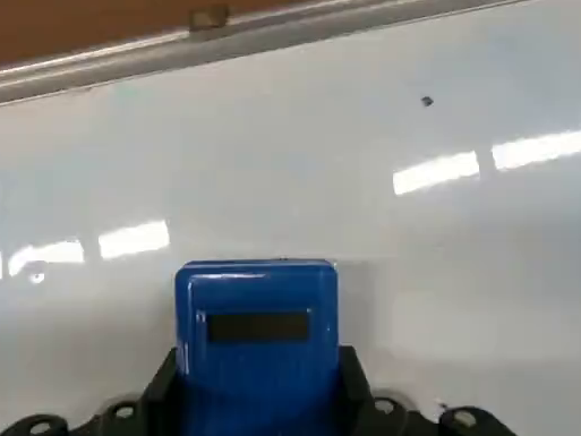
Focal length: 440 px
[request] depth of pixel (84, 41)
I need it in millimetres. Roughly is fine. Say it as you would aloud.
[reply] One hundred ninety-six millimetres.
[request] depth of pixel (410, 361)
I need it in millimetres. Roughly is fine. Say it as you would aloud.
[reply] One hundred sixty-four millimetres.
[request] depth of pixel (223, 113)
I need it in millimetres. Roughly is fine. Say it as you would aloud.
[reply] One hundred seventy-seven millimetres.
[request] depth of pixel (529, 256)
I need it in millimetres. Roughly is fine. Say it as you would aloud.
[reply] One hundred sixty-one millimetres.
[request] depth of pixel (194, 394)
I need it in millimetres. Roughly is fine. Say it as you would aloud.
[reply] One hundred thirty millimetres.
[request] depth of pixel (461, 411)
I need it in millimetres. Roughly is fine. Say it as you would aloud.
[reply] One hundred five millimetres.
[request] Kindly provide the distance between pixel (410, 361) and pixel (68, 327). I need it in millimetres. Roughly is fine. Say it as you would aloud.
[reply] One hundred thirty-six millimetres.
